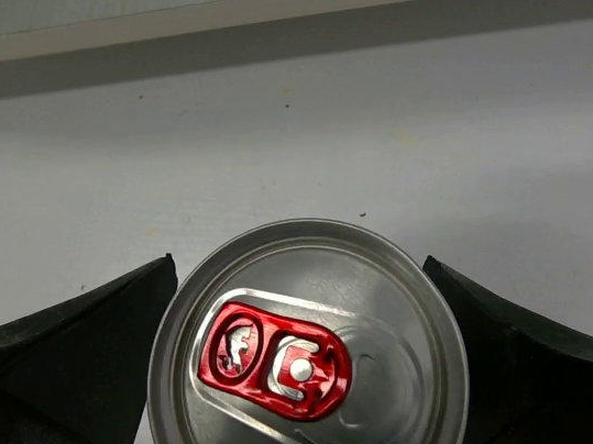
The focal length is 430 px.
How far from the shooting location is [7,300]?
0.763ft

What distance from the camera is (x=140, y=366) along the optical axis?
0.12m

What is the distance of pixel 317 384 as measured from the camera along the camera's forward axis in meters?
0.07

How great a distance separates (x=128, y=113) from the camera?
0.849 ft

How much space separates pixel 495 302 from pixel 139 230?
0.19 m

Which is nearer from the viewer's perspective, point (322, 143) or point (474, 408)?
point (474, 408)

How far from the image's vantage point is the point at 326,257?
3.39 inches

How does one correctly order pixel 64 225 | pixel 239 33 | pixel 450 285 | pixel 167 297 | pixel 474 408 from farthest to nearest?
pixel 239 33 > pixel 64 225 > pixel 167 297 > pixel 450 285 > pixel 474 408

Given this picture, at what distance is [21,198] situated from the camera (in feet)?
0.83

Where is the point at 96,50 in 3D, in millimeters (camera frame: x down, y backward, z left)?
(-111, -279, 128)

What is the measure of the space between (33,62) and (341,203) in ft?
0.74

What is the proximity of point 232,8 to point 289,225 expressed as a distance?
0.467ft

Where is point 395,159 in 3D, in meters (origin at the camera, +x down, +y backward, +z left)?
(-0.032, -0.221, -0.051)

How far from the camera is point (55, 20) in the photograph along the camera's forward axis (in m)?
0.20

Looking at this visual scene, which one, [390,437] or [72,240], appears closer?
[390,437]

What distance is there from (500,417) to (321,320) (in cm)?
4.2

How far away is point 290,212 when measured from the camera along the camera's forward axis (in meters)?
0.22

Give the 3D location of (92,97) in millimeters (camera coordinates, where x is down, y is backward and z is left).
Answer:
(-77, -267, 125)

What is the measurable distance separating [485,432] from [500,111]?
0.577 feet

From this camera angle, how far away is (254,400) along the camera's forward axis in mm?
75

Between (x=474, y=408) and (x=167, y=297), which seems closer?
(x=474, y=408)

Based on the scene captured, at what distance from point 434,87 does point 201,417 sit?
208 mm

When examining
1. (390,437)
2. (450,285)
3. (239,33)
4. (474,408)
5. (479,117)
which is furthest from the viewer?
(239,33)
